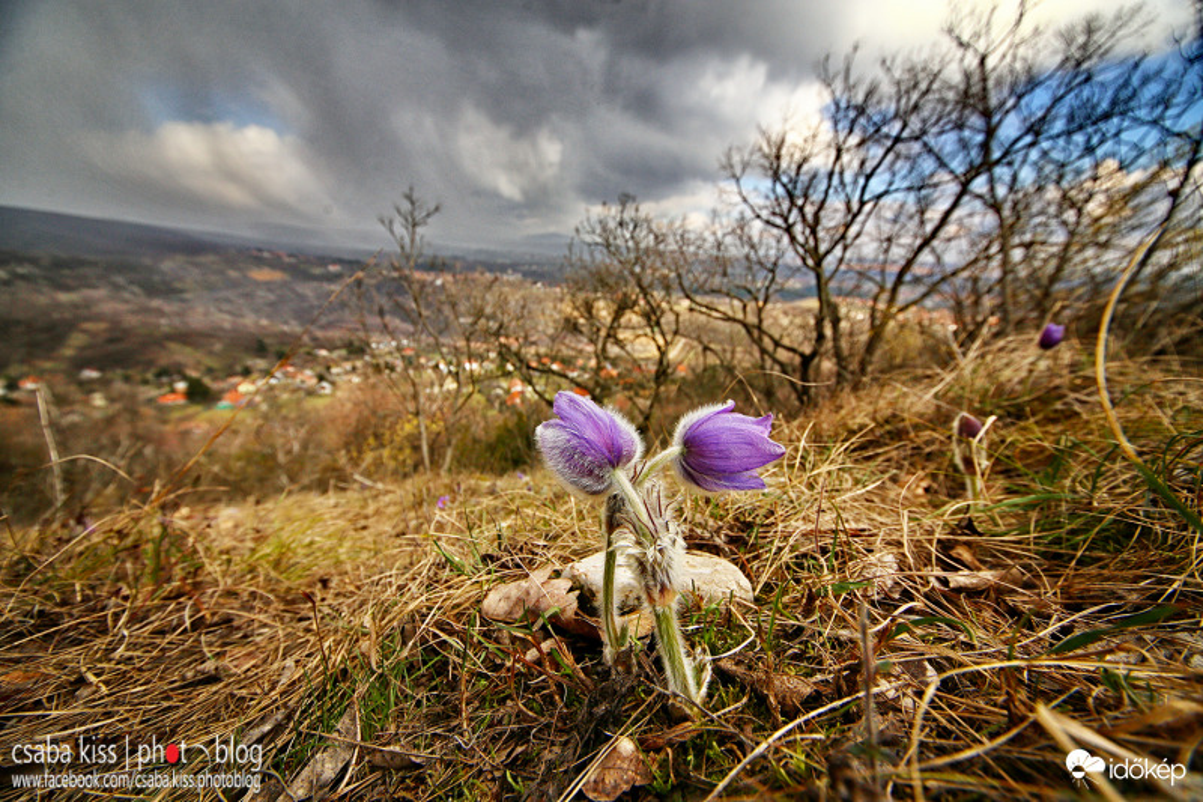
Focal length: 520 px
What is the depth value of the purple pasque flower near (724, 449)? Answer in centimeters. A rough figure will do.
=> 21 centimeters
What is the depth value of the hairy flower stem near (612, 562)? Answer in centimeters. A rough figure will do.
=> 19 centimeters
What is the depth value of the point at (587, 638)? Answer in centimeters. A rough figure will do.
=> 25 centimeters
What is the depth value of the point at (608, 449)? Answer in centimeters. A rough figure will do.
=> 20 centimeters
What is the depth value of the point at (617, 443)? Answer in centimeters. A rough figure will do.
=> 20 centimeters
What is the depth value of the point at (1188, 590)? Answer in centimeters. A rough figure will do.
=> 22 centimeters
